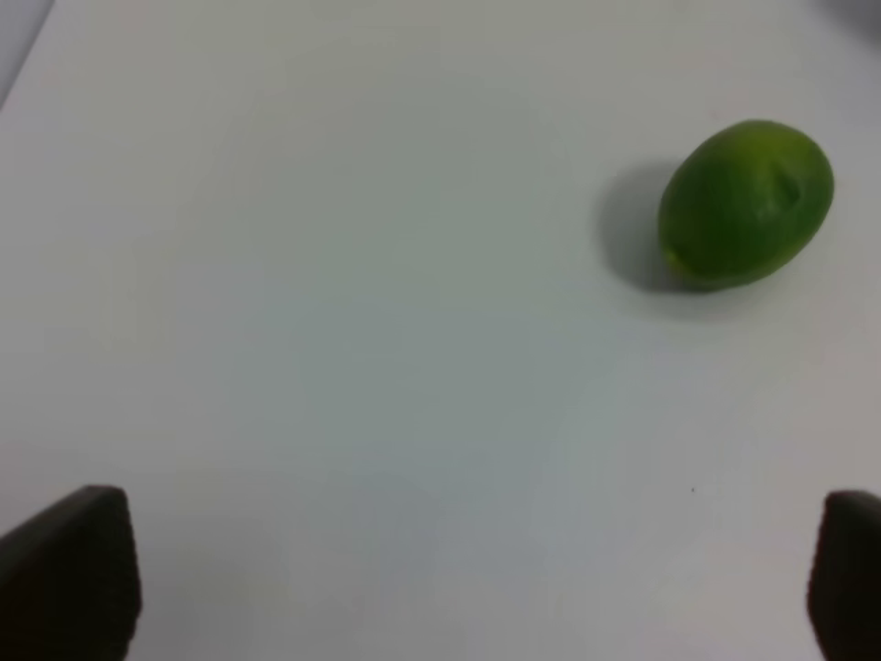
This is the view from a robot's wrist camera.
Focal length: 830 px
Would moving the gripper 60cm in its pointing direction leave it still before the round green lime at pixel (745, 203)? no
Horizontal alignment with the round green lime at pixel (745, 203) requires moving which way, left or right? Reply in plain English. Right for the round green lime at pixel (745, 203).
